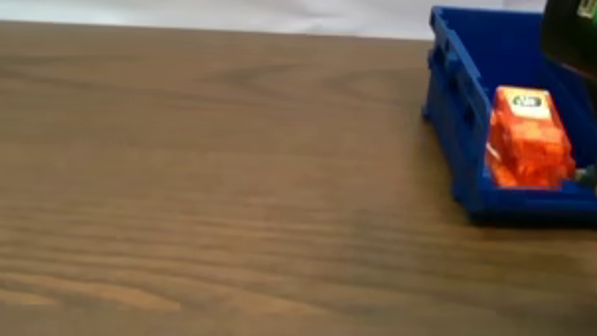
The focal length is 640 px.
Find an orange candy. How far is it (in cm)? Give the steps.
Position in the image: (528, 137)
Edges: (528, 188), (536, 90)
Size in pixels = √((536 − 528)² + (188 − 90)²) = 98 px
Actual size ≈ 6.6 cm
Depth = focal length × actual size / size in pixels = 640 × 6.6 / 98 = 43.1 cm
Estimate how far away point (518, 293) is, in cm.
35.1
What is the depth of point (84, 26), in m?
0.629
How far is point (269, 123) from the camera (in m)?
0.492
